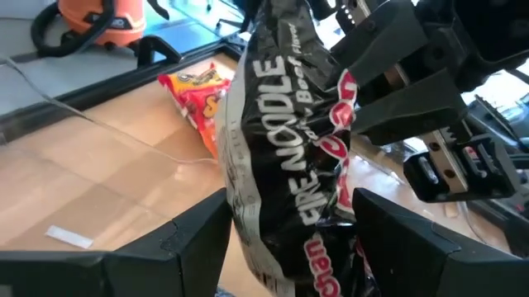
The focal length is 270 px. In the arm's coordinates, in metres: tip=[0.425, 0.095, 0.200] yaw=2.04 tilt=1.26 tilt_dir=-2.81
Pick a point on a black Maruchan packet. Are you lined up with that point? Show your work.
Black Maruchan packet: pixel (285, 115)
Spot straight below the gripper: below the image
Offset right in the image ≈ -0.021 m
Offset up in the image ≈ -0.004 m
Image right, in the arm's axes = (cos(yaw), sin(yaw)) = (cos(2.04), sin(2.04)) = (-0.452, 0.892)
Image up, in the arm's axes = (-sin(yaw), cos(yaw)) = (-0.892, -0.452)
Move = offset right × image right + offset up × image up = -0.021 × (-0.452, 0.892) + (-0.004) × (-0.892, -0.452) = (0.013, -0.017) m
Goal = tip + move = (0.425, 0.095) + (0.013, -0.017) = (0.438, 0.078) m
Distance to move = √(0.013² + (-0.017)²) = 0.021 m
Lined up (within 0.02 m)? 0.021 ≥ 0.02, so no
